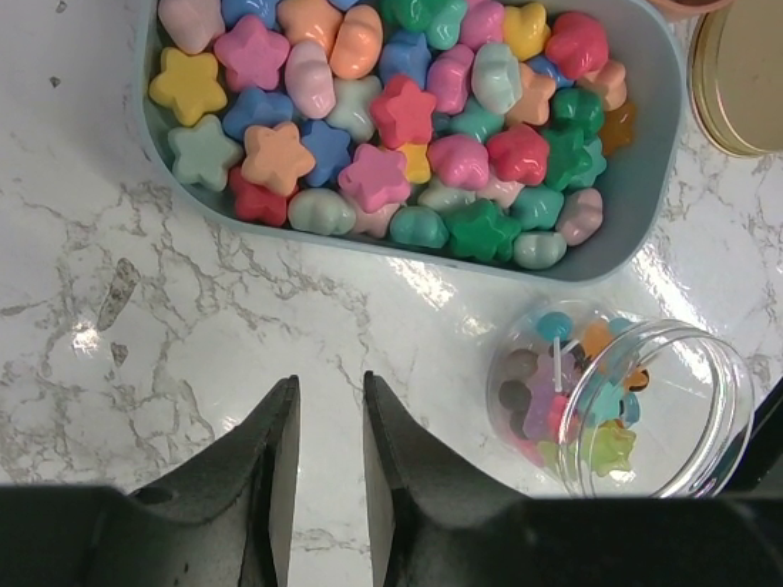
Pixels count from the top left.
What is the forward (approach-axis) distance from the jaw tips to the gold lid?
The gold lid: 0.168 m.
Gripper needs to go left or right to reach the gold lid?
The answer is right.
